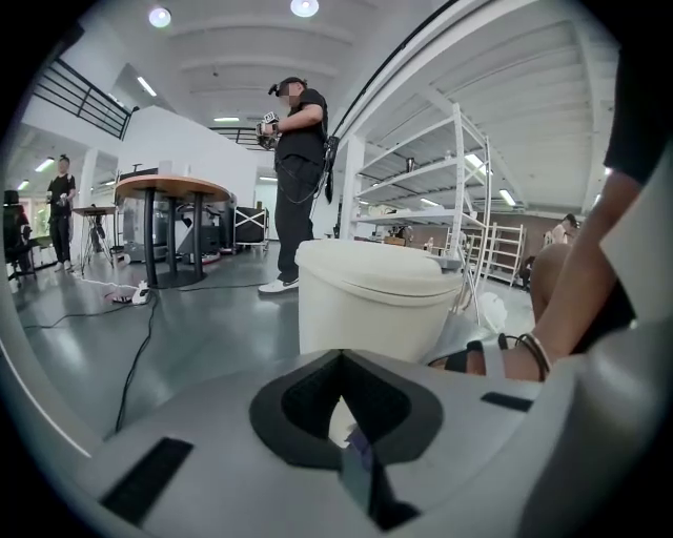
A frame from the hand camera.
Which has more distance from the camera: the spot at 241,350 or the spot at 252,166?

the spot at 252,166

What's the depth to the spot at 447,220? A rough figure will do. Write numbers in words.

one hundred thirty-two centimetres

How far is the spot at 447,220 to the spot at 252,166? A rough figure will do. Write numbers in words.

three hundred fifty-five centimetres

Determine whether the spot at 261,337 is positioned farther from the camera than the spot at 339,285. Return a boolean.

true

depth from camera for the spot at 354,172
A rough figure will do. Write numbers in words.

two hundred fifty-nine centimetres

